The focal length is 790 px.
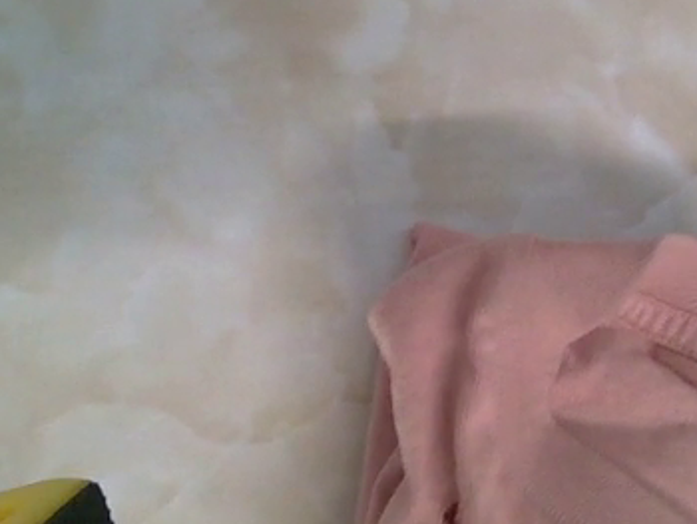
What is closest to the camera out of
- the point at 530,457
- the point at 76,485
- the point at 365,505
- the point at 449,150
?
the point at 76,485

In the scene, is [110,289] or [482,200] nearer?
[110,289]

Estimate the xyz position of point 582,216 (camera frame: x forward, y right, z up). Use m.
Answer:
(0.214, 0.065, 0.013)

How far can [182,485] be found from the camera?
0.179m

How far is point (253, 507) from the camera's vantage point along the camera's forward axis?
0.183 metres

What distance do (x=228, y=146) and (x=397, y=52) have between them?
0.168ft

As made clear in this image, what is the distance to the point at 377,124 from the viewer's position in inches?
7.85

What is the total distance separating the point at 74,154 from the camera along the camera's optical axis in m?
0.179

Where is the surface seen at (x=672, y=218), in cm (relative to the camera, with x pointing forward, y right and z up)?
(22.2, 9.5, 1.3)

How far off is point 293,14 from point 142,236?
0.216ft

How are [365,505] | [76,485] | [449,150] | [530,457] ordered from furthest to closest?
[449,150] > [365,505] > [530,457] > [76,485]

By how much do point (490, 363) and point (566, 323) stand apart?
20 millimetres

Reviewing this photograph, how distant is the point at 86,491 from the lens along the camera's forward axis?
0.306 ft

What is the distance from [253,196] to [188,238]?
1.8 centimetres

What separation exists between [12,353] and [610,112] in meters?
0.165

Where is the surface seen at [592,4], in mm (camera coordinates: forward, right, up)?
(221, 71, 75)

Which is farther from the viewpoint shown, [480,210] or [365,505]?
[480,210]

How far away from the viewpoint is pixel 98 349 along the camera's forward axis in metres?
0.177

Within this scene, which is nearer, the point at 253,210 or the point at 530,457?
the point at 530,457

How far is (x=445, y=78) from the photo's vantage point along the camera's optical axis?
0.206 meters

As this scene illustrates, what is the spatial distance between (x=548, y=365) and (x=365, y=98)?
3.20 inches

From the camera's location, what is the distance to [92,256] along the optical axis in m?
0.179

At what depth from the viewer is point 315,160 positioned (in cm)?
19.4
